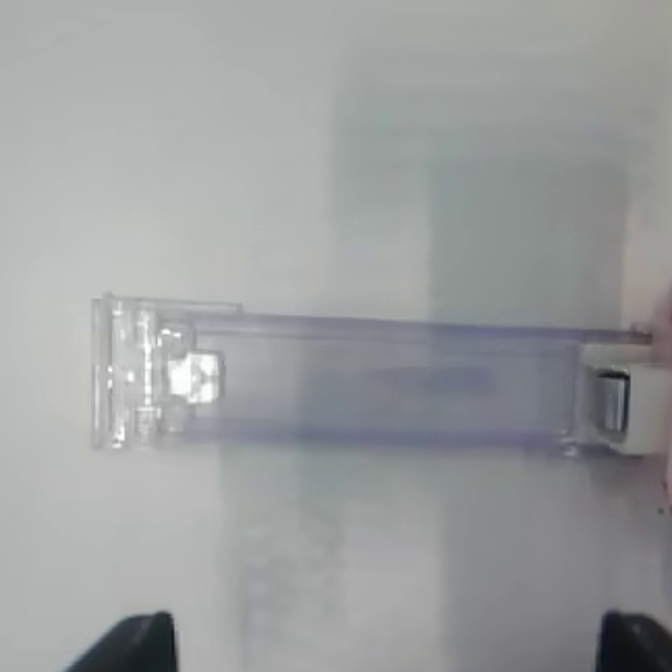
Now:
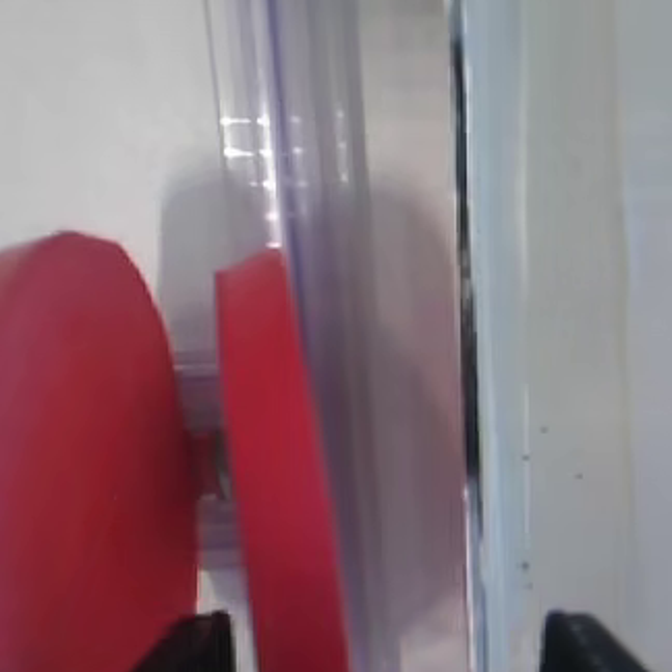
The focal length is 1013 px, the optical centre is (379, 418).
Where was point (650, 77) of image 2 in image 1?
out of view
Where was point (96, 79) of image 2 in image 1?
[662, 158]
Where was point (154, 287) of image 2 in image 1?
[667, 283]
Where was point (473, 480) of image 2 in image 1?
out of view
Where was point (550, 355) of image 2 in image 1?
out of view
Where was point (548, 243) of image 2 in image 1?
out of view
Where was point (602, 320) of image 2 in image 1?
out of view
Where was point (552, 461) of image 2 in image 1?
out of view
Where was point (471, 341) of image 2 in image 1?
out of view
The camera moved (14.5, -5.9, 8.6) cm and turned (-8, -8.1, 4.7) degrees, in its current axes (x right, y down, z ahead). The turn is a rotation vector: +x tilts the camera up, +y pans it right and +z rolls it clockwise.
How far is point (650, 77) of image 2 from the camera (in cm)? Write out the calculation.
Same point in image 1: out of view, so can't triangulate
Estimated depth ≈ 15.0 cm
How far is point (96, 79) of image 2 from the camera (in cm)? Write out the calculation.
Same point in image 1: (662, 158)
Lens distortion: small
With the camera's turn undone = (662, 158) rotated by (8, 8.1, -4.7) degrees = (812, -49)
Parallax in x = 812 - 96 = 716 px
Pixels from centre = 812 - 379 = 433 px
Depth = (focal length · move right - pixels from centre · move ahead) / parallax = (1013 · 14.5 - 433 · 8.6) / 716 = (14688.5 - 3723.8) / 716 = 10964.7 / 716 = 15.3 cm
